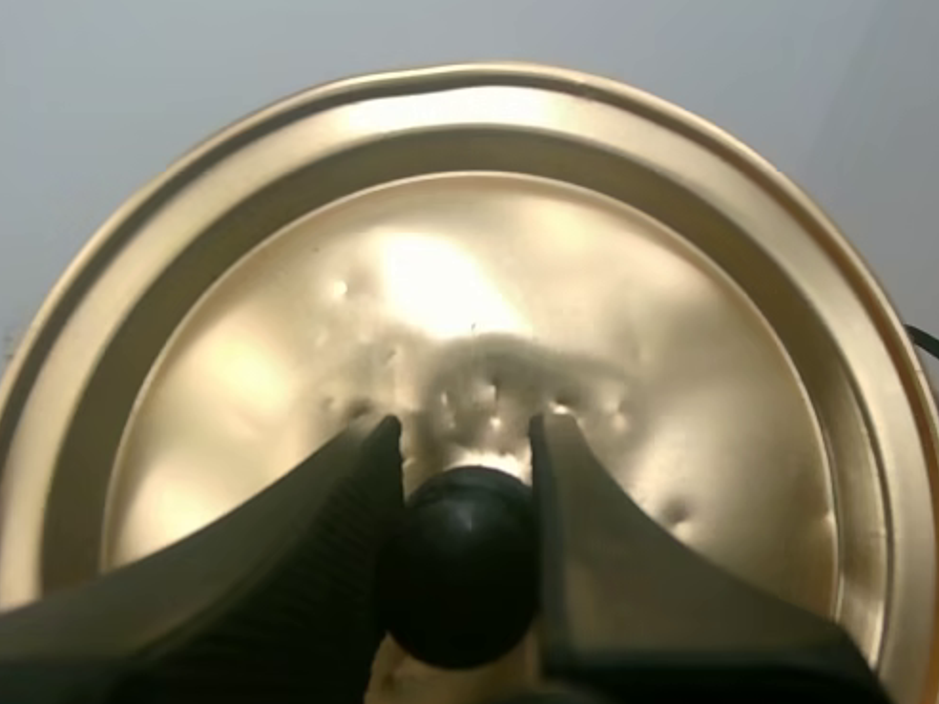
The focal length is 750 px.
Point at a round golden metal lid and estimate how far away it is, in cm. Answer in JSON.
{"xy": [453, 248], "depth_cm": 14.2}
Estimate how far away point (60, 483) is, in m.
0.128
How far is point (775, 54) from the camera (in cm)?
44.3
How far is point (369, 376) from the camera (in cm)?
13.8
